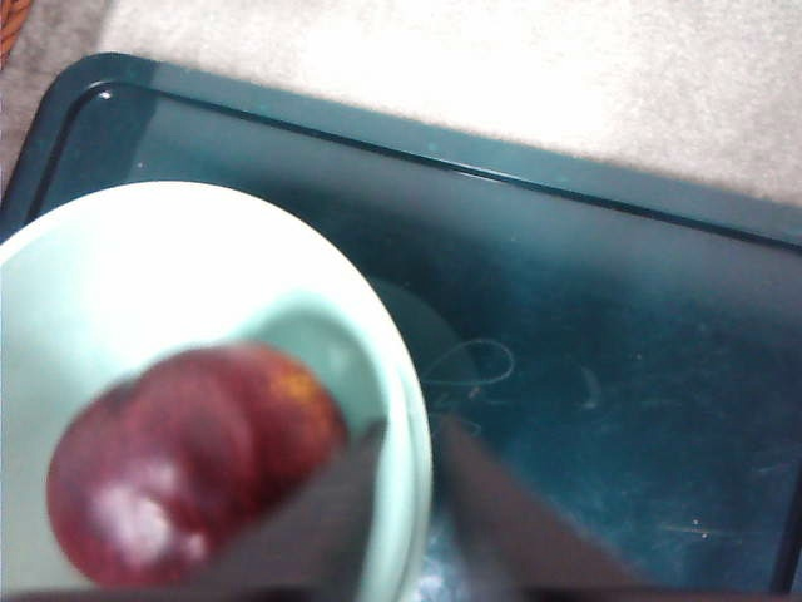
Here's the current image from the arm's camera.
Camera view: the plum near (189, 465) left or right of the gripper?
(A) right (B) left
B
